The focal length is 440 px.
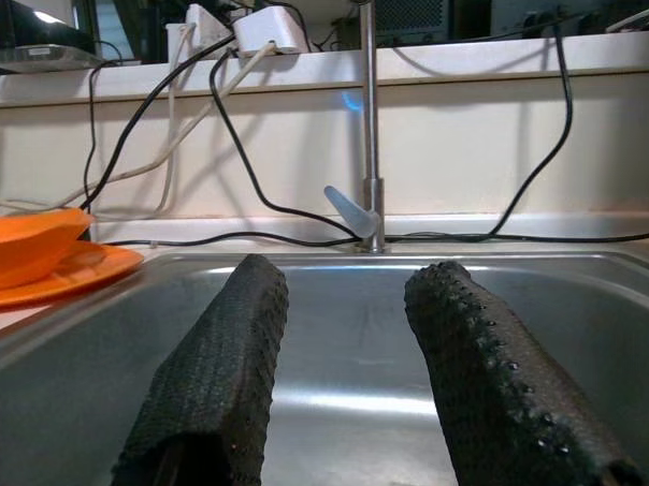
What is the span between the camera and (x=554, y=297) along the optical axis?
0.411 meters

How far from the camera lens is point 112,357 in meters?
0.378

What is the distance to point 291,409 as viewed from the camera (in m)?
0.480

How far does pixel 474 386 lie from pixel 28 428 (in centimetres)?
32.2

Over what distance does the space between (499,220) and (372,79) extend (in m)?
0.231

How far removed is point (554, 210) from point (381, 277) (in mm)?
245

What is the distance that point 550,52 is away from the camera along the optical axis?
460mm

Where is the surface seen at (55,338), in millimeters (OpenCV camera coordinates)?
(-205, 73, 322)

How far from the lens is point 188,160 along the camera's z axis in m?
0.578

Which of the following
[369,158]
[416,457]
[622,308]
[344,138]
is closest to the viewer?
[622,308]

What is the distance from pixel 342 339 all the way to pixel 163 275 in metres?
0.208

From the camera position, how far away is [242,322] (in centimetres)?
7.1

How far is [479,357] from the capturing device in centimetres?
6.8

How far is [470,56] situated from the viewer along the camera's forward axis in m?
0.471

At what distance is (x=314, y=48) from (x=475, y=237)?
31.1cm

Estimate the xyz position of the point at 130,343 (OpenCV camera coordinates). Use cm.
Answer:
(-18.3, 9.5, 40.2)

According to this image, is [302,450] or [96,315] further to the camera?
[302,450]

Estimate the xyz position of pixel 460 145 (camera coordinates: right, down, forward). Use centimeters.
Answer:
(16.5, -11.9, 52.1)

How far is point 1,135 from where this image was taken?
60.7cm

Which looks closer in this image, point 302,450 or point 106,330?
point 106,330

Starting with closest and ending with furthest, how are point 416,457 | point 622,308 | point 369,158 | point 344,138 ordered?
point 622,308 → point 416,457 → point 369,158 → point 344,138

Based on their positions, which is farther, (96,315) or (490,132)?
(490,132)

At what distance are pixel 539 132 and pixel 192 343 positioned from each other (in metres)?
0.537
